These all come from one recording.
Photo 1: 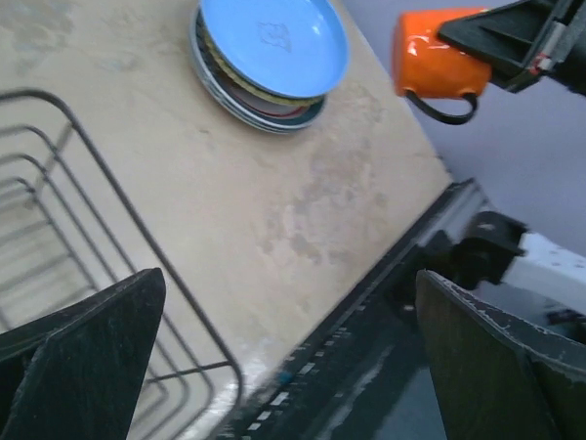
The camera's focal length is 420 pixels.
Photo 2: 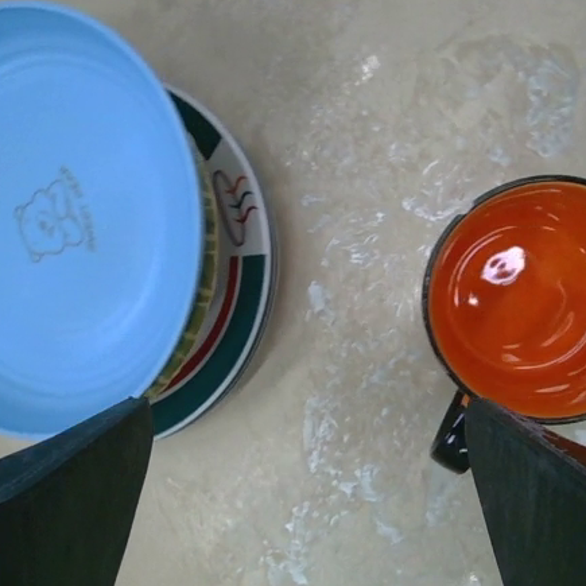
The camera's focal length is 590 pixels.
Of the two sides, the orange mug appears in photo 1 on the right.
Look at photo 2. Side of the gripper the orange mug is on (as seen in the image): right
